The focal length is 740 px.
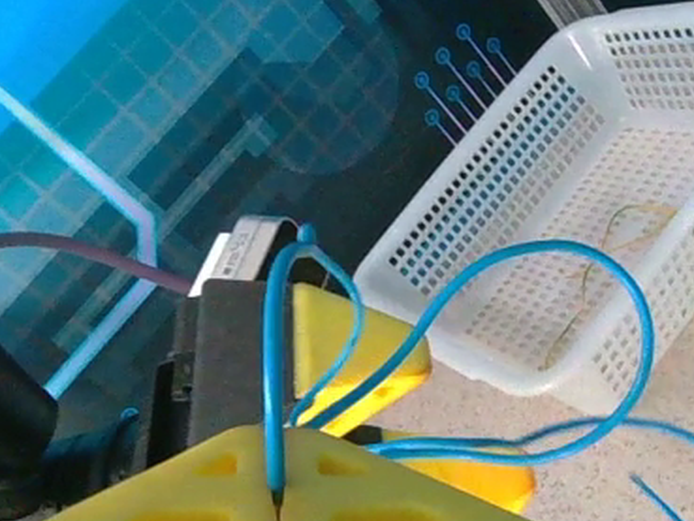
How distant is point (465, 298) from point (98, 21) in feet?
1.38

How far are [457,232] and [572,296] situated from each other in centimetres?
12.1

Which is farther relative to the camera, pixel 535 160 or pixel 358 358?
pixel 535 160

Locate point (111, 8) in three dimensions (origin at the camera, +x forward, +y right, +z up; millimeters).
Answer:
(636, -214, 229)

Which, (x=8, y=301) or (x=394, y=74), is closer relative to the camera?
(x=8, y=301)

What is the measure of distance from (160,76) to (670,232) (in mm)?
450

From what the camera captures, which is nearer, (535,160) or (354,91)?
(535,160)

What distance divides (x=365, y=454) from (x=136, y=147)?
2.089ft

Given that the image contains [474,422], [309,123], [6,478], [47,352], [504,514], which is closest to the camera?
[504,514]

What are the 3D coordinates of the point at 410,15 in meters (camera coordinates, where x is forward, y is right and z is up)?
(0.772, 0.067, 0.259)

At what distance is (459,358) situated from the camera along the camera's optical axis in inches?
20.31

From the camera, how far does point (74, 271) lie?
679 mm

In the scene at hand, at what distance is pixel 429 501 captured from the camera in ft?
0.25

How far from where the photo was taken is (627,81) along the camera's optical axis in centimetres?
70.2

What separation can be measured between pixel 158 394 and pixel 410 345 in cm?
7.7

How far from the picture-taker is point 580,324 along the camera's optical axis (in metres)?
0.61

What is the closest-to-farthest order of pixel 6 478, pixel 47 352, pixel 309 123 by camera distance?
pixel 6 478 < pixel 47 352 < pixel 309 123

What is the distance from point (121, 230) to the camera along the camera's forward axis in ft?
2.26

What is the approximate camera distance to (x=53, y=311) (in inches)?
26.73

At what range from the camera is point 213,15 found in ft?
2.23

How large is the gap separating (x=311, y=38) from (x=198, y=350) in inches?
22.91

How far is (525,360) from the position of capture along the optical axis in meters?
0.62

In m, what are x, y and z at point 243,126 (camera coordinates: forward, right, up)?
(0.719, -0.103, 0.133)
